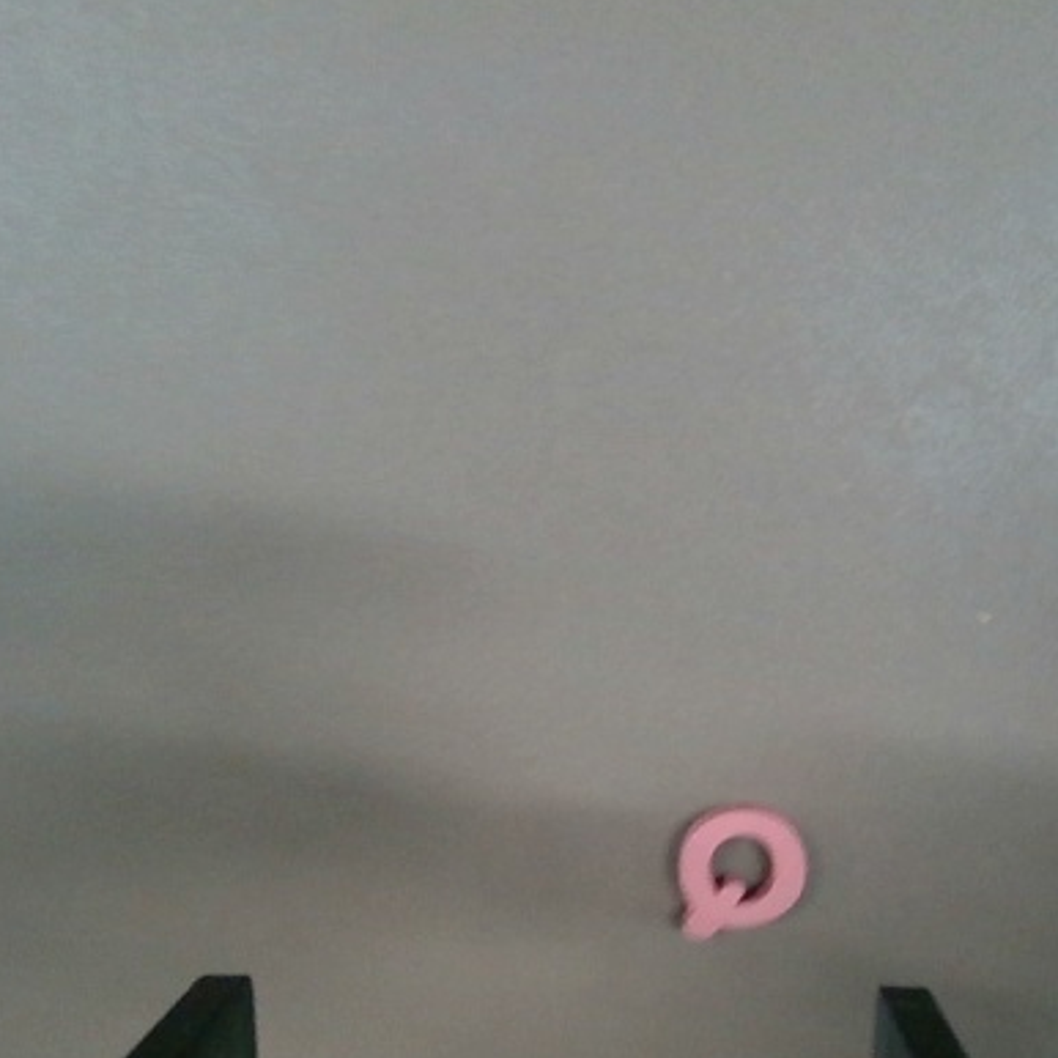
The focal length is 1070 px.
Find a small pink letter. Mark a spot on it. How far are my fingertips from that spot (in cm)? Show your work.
Where the fingertips would meet: pixel (566, 1038), depth ≈ 16.4 cm
Small pink letter: pixel (719, 905), depth ≈ 27.2 cm
Forward = object depth − fingertip depth = 27.2 − 16.4 = 10.8 cm
Right of the fingertips ≈ 3.2 cm
Down from the fingertips ≈ 0.7 cm
Total distance = √(forward² + right² + down²) = √(10.8² + 3.2² + 0.7²) = 11.3 cm
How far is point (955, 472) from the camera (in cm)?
26.2
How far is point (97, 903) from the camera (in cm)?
27.8
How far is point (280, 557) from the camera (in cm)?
26.3
